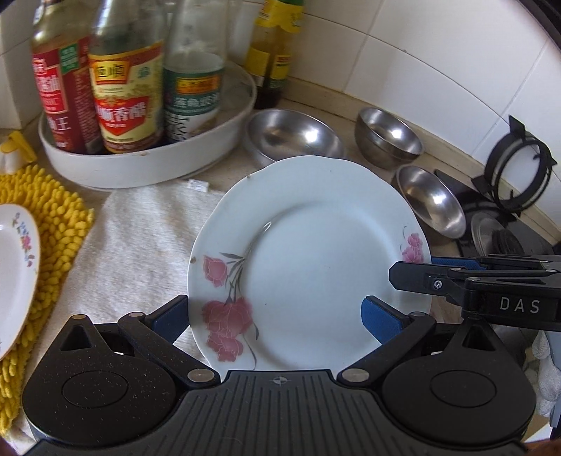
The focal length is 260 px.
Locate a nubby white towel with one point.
(147, 246)
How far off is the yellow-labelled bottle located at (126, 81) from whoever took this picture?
147 mm
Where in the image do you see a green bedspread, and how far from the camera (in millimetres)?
not visible
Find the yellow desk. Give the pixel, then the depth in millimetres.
can't see any yellow desk
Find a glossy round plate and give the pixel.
(316, 253)
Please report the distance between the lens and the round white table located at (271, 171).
no round white table in view
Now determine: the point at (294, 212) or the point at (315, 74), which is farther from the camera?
the point at (315, 74)
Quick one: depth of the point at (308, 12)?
299 mm
